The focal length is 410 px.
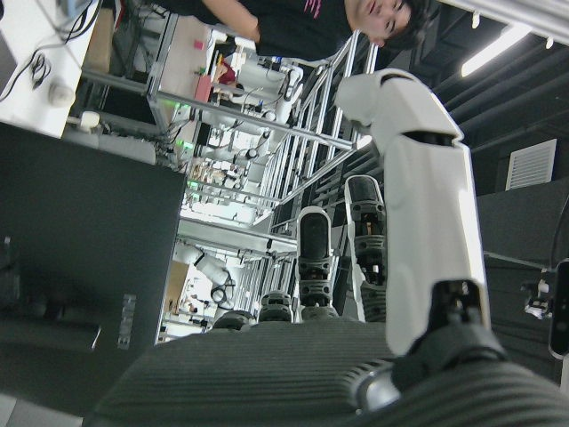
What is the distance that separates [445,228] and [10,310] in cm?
73.2

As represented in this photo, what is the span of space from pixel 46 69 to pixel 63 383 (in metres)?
0.721

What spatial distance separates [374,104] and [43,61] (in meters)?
1.049

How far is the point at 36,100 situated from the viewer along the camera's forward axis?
0.973m

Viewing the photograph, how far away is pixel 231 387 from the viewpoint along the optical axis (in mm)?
86

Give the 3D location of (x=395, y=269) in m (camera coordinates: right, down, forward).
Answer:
(0.029, 0.014, 0.109)

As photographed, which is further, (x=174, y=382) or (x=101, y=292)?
(x=101, y=292)

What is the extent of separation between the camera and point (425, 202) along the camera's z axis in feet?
0.351

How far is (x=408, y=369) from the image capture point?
91 millimetres

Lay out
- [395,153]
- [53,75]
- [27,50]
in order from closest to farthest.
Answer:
[395,153]
[27,50]
[53,75]

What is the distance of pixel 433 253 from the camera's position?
10.2 cm

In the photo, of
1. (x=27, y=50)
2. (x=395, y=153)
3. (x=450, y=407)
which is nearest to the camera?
(x=450, y=407)

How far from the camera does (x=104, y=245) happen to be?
0.610 m

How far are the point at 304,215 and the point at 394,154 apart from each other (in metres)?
0.125

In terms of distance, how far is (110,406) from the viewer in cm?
8.4

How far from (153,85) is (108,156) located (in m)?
1.825

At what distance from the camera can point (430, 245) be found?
0.338 ft

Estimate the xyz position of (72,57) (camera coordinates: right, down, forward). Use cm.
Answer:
(-57.2, -42.7, 110.2)

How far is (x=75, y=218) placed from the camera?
0.598 metres

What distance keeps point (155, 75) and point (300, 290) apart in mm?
2254

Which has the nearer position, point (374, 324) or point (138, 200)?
point (374, 324)

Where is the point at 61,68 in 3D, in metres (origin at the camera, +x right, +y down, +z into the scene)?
(-0.579, -0.382, 1.062)

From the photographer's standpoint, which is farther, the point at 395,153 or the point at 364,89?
the point at 364,89
